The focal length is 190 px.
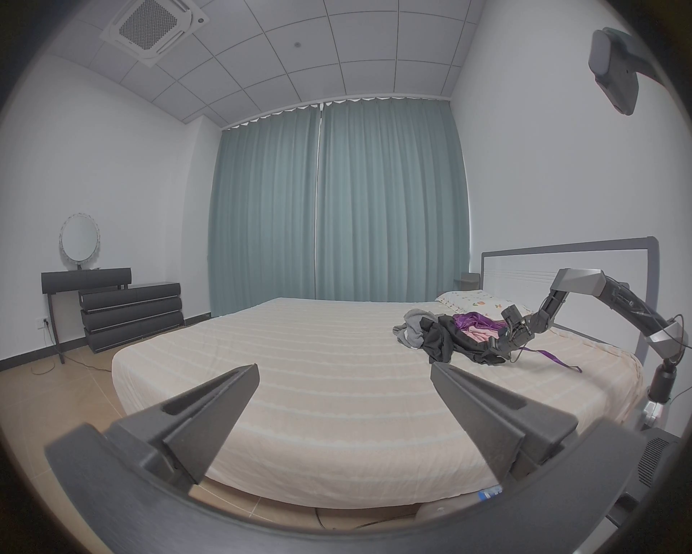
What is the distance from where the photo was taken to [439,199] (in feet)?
5.935

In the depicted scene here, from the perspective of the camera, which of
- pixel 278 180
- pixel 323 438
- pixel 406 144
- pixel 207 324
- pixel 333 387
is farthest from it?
pixel 278 180

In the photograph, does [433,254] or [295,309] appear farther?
[433,254]

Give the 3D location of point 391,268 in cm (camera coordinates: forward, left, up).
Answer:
(193.2, -48.9, 9.1)

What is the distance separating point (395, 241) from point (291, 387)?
1.742 meters

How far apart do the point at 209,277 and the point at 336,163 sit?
89.18 inches

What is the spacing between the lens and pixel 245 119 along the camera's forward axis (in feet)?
6.688

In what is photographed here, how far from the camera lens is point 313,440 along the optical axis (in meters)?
0.284

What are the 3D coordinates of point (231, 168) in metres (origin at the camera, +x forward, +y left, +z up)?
(2.144, 1.593, 1.514)

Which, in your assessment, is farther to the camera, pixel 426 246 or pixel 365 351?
pixel 426 246

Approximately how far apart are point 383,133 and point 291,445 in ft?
8.516

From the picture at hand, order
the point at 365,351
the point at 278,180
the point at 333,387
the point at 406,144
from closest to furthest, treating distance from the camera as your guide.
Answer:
the point at 333,387 < the point at 365,351 < the point at 406,144 < the point at 278,180

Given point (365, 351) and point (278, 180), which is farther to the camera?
point (278, 180)

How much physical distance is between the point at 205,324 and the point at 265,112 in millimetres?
2825

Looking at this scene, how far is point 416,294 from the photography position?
1912 millimetres

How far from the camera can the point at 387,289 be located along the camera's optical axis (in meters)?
1.952

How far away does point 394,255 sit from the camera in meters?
1.919

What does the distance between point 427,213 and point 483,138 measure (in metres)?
0.952

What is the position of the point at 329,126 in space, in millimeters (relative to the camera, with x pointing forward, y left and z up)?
(1912, 189, 1852)

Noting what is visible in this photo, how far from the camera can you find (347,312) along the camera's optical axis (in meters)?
1.284

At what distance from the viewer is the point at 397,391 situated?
43.8 centimetres

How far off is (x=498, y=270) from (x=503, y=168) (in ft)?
2.705

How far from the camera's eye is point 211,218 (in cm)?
222.1
